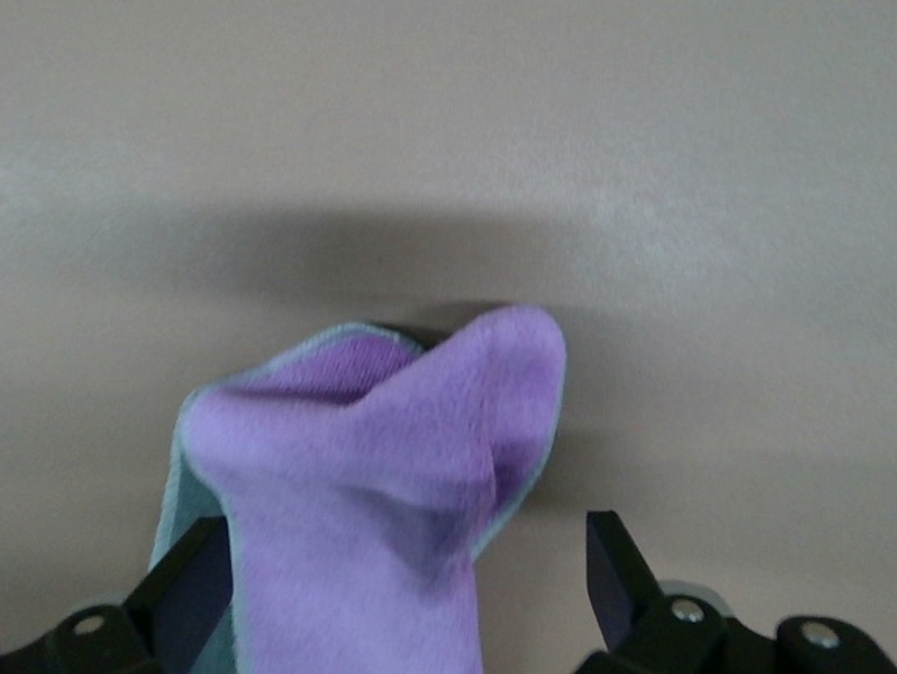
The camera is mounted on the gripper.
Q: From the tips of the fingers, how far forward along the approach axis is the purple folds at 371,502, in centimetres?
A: Moving straight along its axis, the tool tip reaches the level of the purple folds at 371,502 after 2.8 centimetres.
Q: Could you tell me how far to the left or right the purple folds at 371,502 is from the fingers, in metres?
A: The side offset from the fingertips to the purple folds at 371,502 works out to 0.014 metres left.
